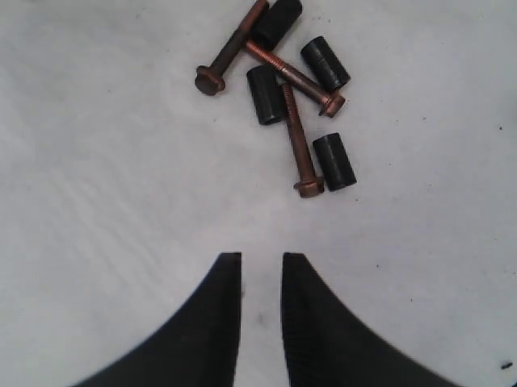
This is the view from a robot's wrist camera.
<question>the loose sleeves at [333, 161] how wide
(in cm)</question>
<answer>Approximately 2 cm.</answer>
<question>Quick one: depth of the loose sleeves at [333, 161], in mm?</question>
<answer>Approximately 246 mm.</answer>
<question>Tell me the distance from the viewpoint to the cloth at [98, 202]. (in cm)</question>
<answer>24 cm, roughly.</answer>
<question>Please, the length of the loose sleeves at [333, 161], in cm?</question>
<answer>It comes to about 3 cm.</answer>
